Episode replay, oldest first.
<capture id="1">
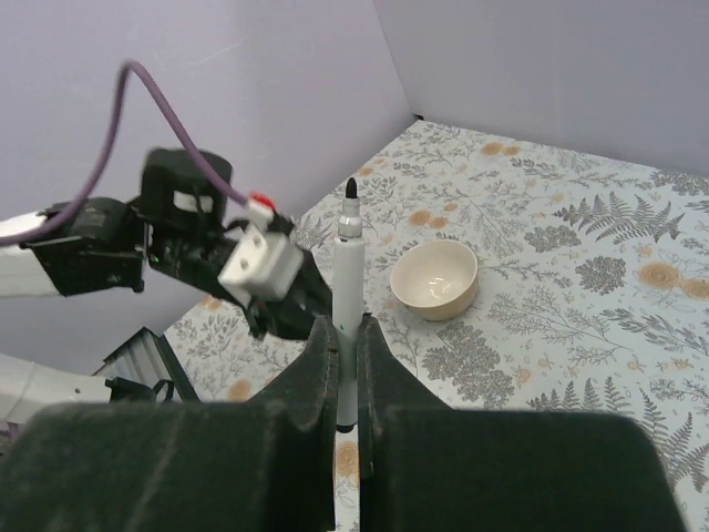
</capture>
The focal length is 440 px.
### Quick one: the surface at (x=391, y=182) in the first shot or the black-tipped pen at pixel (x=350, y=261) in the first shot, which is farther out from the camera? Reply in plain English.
The surface at (x=391, y=182) in the first shot is the more distant one.

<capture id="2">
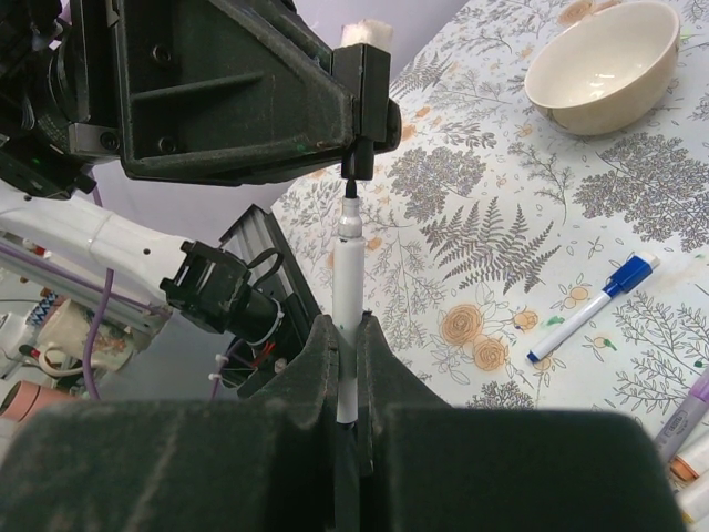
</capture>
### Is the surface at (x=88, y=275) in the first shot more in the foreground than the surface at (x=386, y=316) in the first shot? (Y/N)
Y

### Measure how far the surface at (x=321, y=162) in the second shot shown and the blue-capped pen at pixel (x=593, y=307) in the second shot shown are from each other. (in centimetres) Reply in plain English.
25.5 cm or so.

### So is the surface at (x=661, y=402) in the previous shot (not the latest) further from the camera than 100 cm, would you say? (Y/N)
N

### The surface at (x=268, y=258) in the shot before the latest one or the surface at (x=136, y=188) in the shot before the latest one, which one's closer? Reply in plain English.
The surface at (x=268, y=258) in the shot before the latest one.

